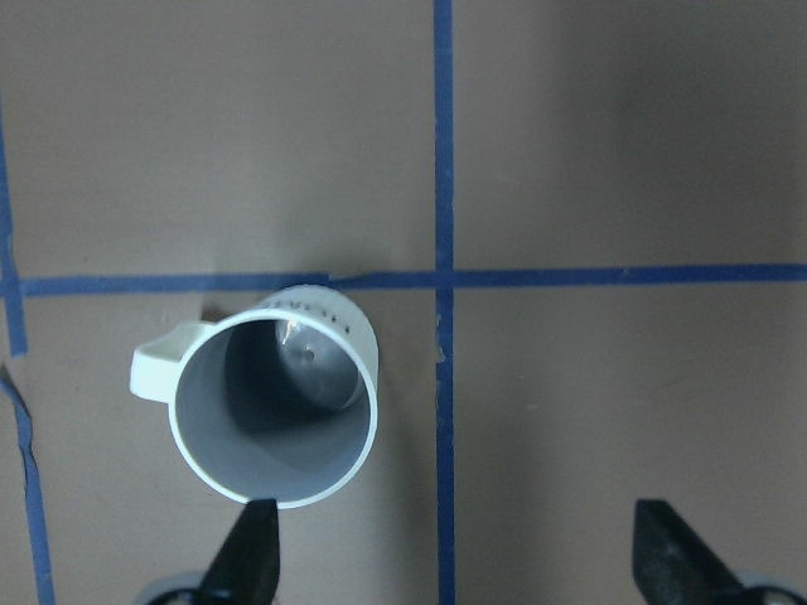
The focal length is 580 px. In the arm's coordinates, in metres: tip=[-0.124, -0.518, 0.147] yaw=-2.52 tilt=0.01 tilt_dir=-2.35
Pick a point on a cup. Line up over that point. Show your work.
Cup: at (267, 390)
Where the gripper would land: (428, 372)
Offset right in the image ~ -0.090 m
Offset up in the image ~ -0.007 m
Image right, in the arm's axes = (cos(yaw), sin(yaw)) = (cos(-2.52), sin(-2.52)) = (-0.813, -0.582)
Image up, in the arm's axes = (-sin(yaw), cos(yaw)) = (0.582, -0.813)
Move = offset right * image right + offset up * image up = -0.090 * (-0.813, -0.582) + (-0.007) * (0.582, -0.813) = (0.069, 0.058) m
Target = tip + move = (-0.124, -0.518) + (0.069, 0.058) = (-0.055, -0.460) m
Distance to move = sqrt(0.069**2 + 0.058**2) = 0.090 m
Lined up to begin with (within 0.02 m)? 0.090 >= 0.02, so no
